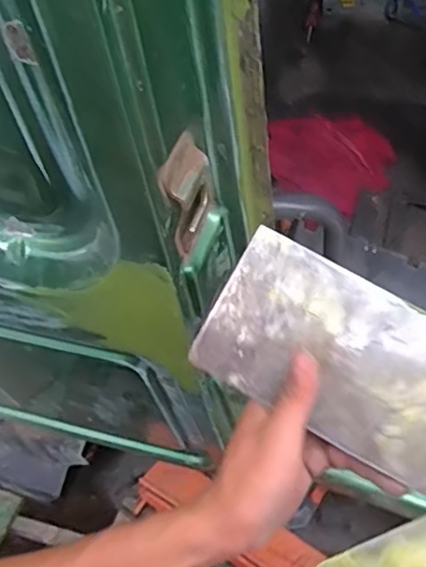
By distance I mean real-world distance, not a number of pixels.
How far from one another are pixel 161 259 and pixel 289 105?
0.74 m

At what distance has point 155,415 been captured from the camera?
0.84m

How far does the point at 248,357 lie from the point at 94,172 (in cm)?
16.6

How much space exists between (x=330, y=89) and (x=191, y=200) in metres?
0.85

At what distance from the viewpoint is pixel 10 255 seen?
0.54 m

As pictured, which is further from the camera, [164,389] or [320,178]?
[320,178]

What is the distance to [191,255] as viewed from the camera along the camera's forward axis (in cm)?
49.7

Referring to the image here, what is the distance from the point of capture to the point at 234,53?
0.38m

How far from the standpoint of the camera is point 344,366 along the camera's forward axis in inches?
14.44

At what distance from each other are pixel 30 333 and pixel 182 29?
391 mm

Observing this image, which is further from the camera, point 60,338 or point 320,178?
point 320,178

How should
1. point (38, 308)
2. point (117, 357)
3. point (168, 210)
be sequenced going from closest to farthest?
1. point (168, 210)
2. point (38, 308)
3. point (117, 357)

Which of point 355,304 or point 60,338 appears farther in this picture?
point 60,338

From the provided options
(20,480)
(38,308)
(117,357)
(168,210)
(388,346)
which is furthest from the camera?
(20,480)

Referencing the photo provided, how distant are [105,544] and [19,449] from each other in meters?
1.25

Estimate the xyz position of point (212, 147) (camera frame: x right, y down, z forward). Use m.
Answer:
(0.000, -0.108, 0.451)

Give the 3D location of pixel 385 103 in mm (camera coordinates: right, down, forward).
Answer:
(372, -390, 1204)

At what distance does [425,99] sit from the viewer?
116.7 cm

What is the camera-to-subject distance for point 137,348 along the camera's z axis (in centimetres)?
62.6

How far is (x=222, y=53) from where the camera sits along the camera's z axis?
381mm

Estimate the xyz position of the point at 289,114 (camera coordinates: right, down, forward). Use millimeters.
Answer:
(149, -327, 1087)

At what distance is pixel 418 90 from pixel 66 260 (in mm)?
943

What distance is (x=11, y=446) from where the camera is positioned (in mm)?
1550
